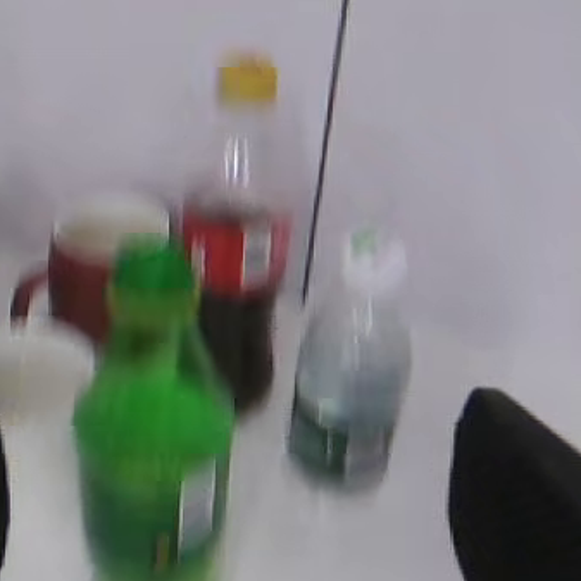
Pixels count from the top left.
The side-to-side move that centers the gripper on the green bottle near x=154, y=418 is 2.9 centimeters to the left.
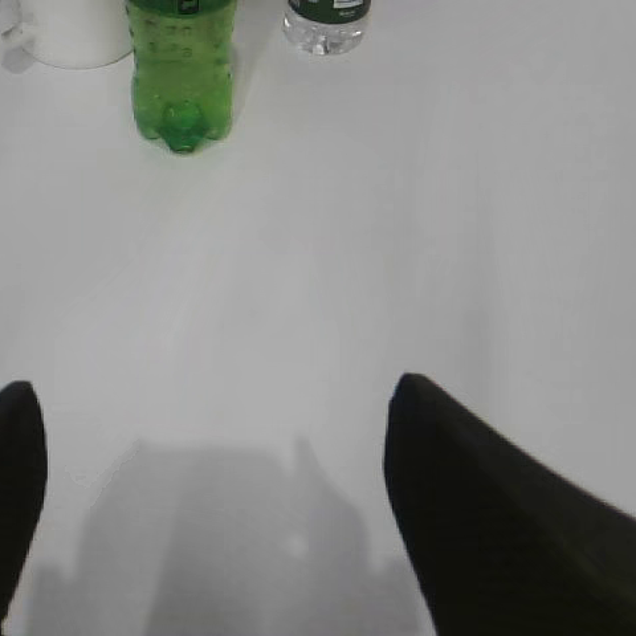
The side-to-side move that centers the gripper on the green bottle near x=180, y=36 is 1.5 centimeters to the left.
